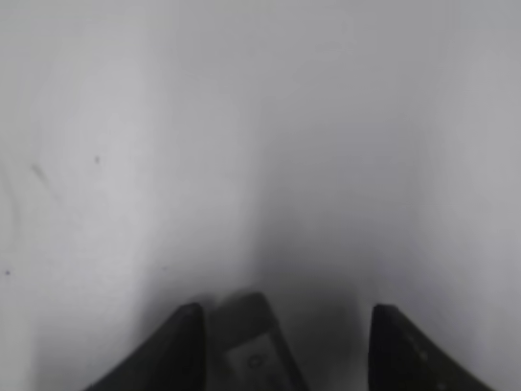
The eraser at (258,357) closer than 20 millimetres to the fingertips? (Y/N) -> Y
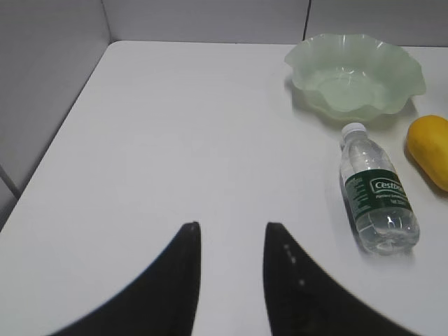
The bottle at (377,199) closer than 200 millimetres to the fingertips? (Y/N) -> N
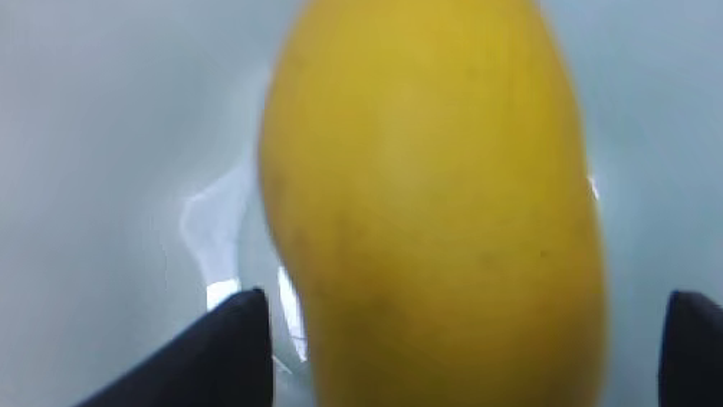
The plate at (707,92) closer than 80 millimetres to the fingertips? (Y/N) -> N
